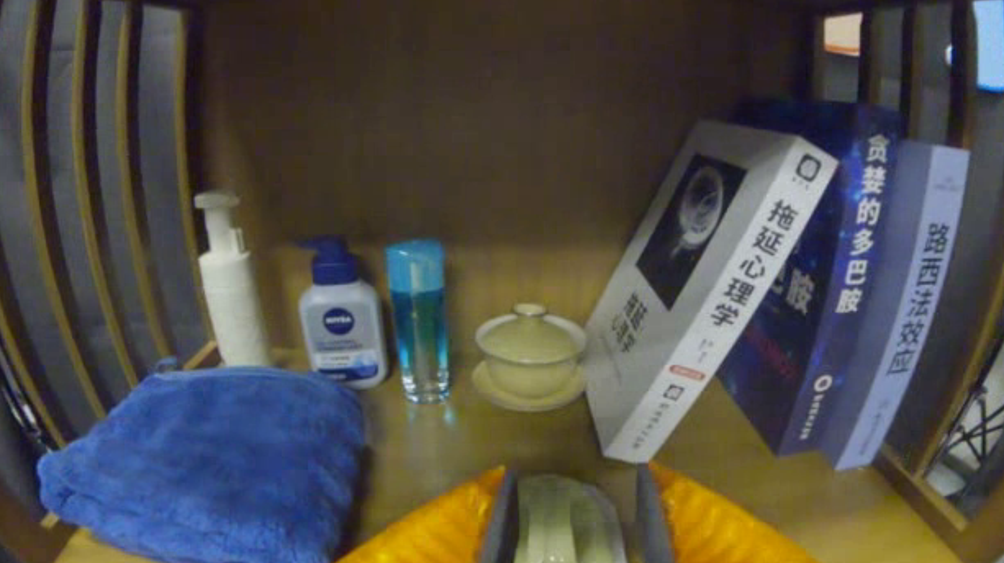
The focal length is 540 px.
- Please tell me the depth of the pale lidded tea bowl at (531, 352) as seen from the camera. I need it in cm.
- 36.2 centimeters
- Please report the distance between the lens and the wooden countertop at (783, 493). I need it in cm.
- 30.0 centimeters
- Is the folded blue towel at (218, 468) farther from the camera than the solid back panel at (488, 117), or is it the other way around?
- the solid back panel
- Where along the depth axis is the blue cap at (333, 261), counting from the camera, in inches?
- 14.2 inches
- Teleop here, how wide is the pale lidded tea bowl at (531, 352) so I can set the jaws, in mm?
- 71 millimeters
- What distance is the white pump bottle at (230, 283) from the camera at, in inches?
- 13.6 inches
